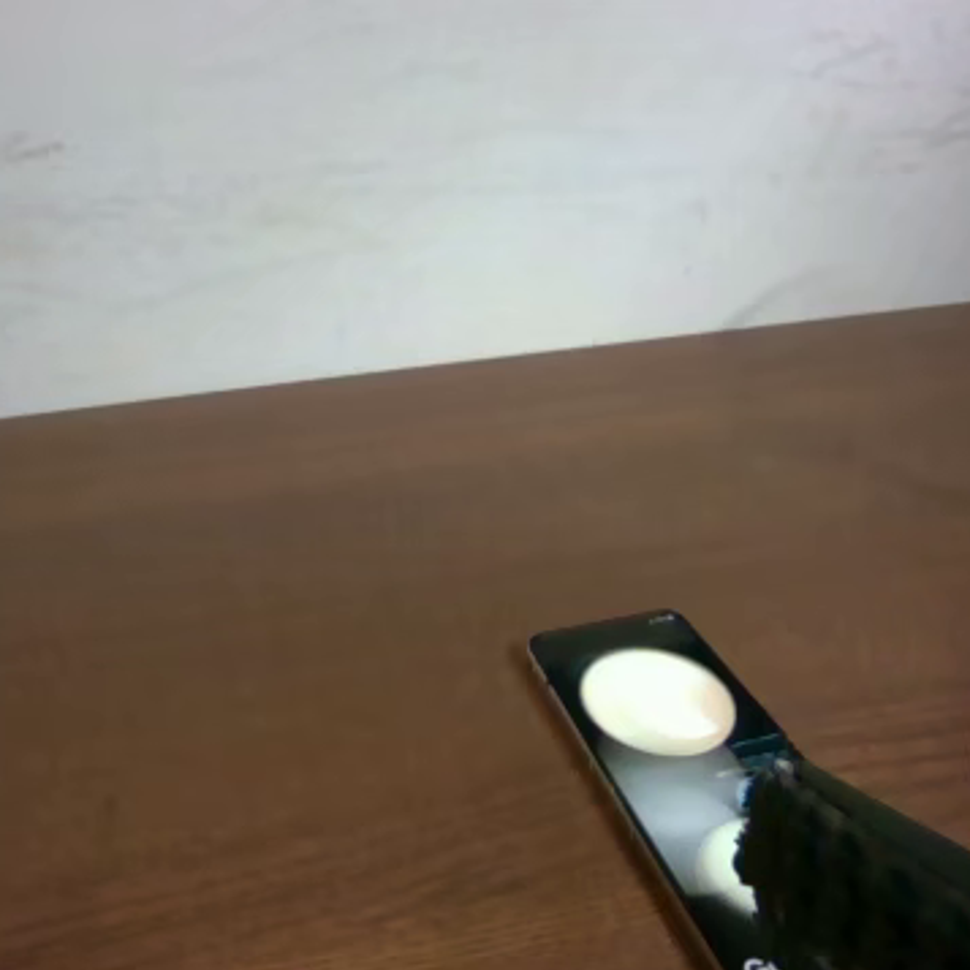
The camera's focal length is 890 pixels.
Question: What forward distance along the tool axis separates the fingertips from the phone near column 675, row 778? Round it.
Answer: Approximately 0.16 metres.

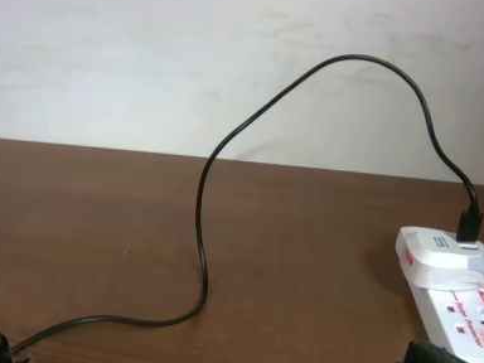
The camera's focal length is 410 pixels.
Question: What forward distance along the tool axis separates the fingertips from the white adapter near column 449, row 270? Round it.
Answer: Approximately 0.21 metres.

